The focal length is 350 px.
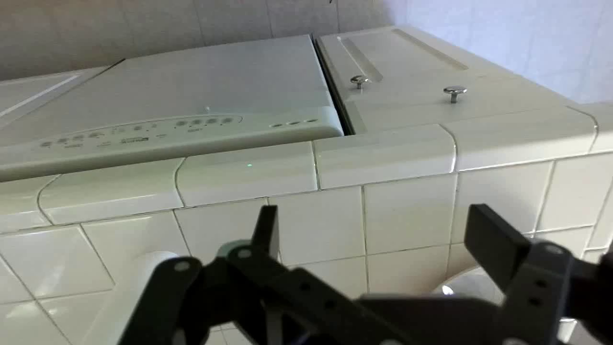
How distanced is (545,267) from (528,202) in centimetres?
38.8

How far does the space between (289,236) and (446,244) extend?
20.7 centimetres

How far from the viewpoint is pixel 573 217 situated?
1.488ft

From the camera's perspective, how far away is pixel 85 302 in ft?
1.544

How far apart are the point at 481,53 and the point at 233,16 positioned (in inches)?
35.99

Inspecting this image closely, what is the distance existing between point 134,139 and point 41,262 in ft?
0.608

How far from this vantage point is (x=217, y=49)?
1069 mm

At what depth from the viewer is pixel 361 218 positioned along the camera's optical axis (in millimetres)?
429

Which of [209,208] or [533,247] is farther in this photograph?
[209,208]

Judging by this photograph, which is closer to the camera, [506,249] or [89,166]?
[506,249]

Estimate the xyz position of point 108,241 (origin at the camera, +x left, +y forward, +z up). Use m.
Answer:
(0.239, 0.420, -0.080)

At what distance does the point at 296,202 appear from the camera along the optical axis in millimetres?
410

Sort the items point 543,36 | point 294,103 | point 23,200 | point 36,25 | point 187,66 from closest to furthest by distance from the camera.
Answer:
point 23,200 → point 294,103 → point 187,66 → point 36,25 → point 543,36

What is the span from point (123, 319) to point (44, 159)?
9.27 inches

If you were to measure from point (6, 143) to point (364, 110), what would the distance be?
0.527 meters

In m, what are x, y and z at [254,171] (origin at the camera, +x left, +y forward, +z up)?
(0.061, 0.390, 0.003)

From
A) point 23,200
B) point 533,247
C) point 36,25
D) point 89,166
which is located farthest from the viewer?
point 36,25

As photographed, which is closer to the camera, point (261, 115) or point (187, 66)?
point (261, 115)

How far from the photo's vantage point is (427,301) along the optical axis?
0.313ft

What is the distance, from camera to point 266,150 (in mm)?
406

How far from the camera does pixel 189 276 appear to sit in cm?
10.2

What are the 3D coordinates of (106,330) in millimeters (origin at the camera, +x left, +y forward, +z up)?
(193, 336, -149)

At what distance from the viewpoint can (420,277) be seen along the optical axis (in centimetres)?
49.0
